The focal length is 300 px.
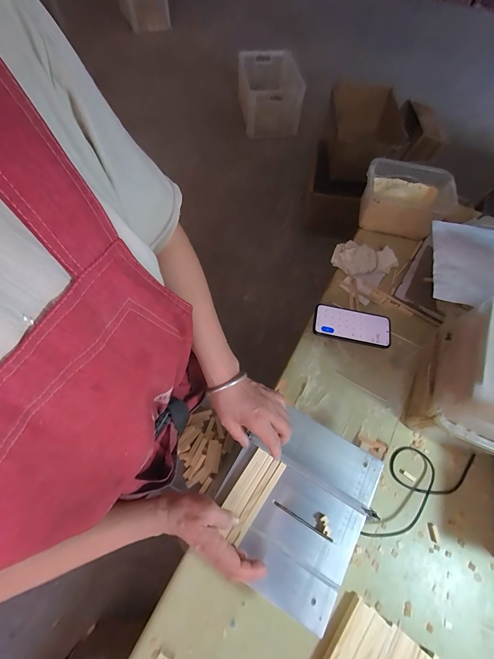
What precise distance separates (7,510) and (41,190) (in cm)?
20.1

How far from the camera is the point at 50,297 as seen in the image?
185mm

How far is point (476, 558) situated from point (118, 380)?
73.6 cm

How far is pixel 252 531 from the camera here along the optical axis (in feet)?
1.583

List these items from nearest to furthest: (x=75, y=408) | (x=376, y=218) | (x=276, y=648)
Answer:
(x=75, y=408) < (x=276, y=648) < (x=376, y=218)

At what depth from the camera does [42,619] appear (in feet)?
3.316

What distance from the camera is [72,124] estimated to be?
0.189 m

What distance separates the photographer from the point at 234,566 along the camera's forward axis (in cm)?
39.7

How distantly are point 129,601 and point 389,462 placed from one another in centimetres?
103.1

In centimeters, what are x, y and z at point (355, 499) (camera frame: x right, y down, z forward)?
(18.1, 28.4, 49.5)

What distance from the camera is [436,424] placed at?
540 millimetres

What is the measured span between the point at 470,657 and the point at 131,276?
0.796m

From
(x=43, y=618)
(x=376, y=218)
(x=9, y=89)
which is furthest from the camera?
(x=43, y=618)

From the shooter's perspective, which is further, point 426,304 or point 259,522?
point 426,304

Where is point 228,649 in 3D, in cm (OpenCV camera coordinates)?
(-3.0, 52.0, 48.0)

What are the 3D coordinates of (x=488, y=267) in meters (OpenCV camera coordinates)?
(0.513, -0.132, 0.628)

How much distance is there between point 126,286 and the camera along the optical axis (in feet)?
0.725

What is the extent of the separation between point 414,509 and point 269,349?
46.09 inches

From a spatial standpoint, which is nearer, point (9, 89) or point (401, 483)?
point (9, 89)

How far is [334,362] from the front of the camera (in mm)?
716

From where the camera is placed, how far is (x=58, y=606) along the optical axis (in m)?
1.024

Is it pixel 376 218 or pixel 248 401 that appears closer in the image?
pixel 248 401

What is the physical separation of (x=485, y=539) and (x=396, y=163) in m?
0.964
